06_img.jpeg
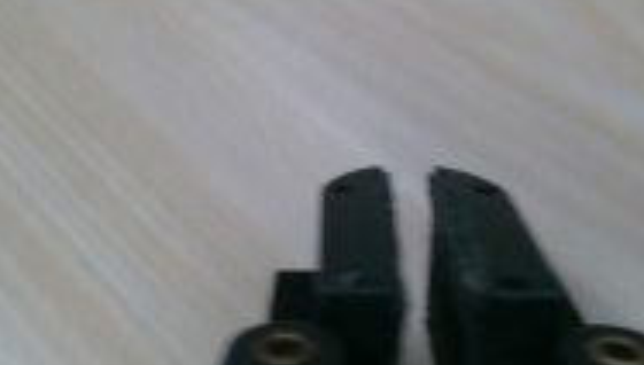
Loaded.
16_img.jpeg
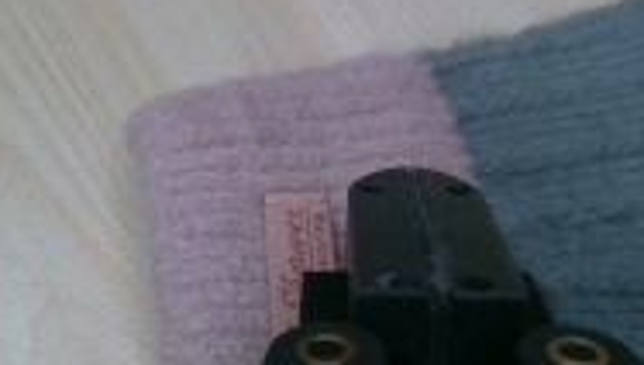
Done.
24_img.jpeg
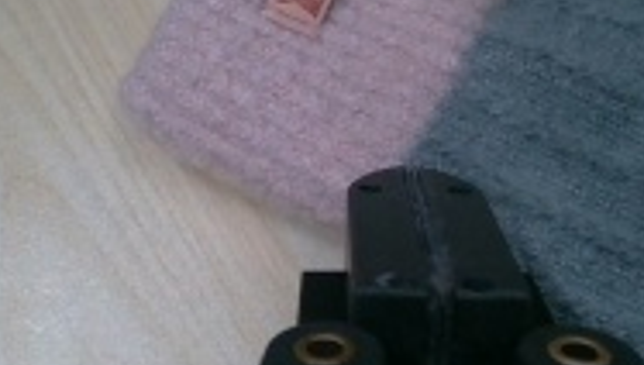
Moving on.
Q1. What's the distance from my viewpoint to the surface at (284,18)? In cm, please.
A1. 14.2

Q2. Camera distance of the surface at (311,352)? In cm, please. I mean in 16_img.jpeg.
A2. 7.1

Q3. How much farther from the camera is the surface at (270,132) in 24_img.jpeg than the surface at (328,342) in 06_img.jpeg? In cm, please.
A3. 6.2

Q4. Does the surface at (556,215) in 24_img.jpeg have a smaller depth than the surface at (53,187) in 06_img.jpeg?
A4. yes

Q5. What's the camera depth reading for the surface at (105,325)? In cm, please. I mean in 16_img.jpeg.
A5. 12.6

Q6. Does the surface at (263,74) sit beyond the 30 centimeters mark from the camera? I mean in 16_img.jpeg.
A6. no

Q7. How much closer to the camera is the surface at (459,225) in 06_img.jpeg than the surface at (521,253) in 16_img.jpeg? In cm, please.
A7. 2.1

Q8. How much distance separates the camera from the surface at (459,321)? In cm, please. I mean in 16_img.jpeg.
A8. 7.5

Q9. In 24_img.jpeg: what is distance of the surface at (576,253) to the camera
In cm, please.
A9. 11.4

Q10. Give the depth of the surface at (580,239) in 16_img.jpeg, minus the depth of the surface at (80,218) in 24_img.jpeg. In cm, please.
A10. -2.2

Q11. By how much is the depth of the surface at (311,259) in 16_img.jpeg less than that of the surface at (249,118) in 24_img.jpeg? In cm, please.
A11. 2.9

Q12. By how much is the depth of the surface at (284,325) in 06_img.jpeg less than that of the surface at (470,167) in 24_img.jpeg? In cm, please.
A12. 5.2

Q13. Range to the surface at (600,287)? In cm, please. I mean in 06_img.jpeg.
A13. 12.6

